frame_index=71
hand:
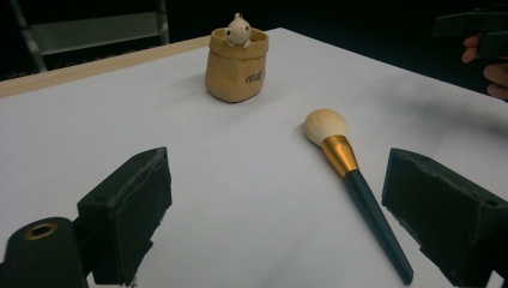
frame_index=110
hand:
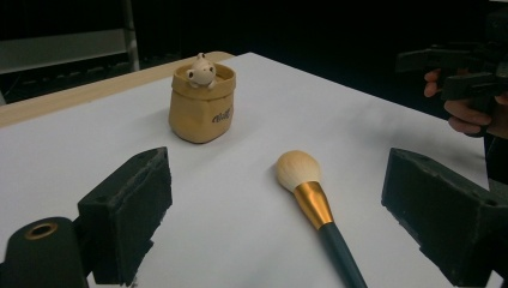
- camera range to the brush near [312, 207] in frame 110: 24.2 centimeters
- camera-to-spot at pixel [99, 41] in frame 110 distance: 162.6 centimeters
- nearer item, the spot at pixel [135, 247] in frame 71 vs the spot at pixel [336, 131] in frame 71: The spot at pixel [135, 247] in frame 71
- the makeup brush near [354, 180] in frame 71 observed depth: 23.7 centimeters
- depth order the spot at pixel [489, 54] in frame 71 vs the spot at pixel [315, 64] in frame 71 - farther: The spot at pixel [315, 64] in frame 71
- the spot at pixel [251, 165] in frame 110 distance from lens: 30.7 centimeters
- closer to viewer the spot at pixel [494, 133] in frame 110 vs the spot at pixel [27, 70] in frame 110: The spot at pixel [494, 133] in frame 110
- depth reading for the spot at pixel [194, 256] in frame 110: 20.8 centimeters
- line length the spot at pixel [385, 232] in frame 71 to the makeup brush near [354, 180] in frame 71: 5.0 centimeters
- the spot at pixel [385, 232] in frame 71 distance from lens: 20.4 centimeters
